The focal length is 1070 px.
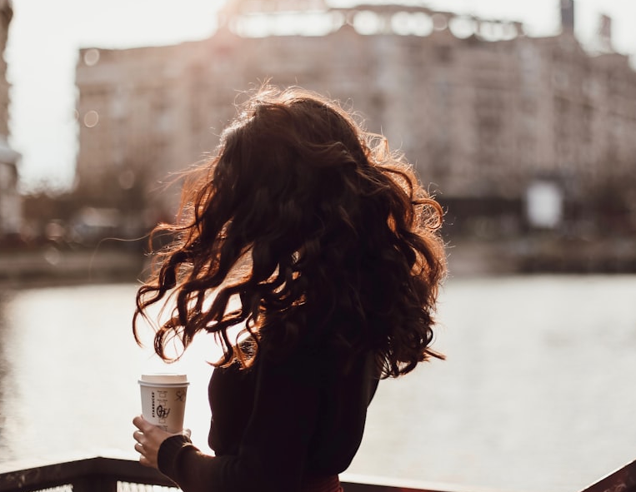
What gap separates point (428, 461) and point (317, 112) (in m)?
8.05

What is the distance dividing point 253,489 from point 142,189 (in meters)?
68.7

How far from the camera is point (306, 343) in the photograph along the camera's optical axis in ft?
5.56

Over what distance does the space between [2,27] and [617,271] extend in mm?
66704

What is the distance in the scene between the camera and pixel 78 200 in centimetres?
7349

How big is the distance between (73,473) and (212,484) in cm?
98

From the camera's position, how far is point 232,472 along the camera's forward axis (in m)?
1.68

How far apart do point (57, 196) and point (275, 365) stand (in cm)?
7456

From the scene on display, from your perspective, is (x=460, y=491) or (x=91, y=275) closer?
(x=460, y=491)

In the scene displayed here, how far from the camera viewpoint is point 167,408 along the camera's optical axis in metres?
1.83

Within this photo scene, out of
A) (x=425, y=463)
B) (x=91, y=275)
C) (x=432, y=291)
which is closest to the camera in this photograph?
(x=432, y=291)

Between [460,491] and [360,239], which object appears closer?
[360,239]

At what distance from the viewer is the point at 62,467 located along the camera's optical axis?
2542mm

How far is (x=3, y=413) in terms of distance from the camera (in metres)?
11.7

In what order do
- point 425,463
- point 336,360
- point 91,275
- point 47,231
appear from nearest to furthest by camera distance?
point 336,360, point 425,463, point 91,275, point 47,231

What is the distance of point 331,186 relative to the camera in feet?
5.83

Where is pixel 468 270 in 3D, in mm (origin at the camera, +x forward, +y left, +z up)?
(62881, -8886, -1424)

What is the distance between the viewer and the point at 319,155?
5.72ft

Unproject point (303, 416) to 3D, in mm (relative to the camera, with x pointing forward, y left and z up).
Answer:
(1656, 22, -265)

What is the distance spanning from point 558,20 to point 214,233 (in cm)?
806

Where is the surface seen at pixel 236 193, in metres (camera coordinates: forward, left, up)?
(1.76, 0.13, 0.09)

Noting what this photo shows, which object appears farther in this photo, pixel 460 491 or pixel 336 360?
pixel 460 491

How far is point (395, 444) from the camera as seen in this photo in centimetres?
1036
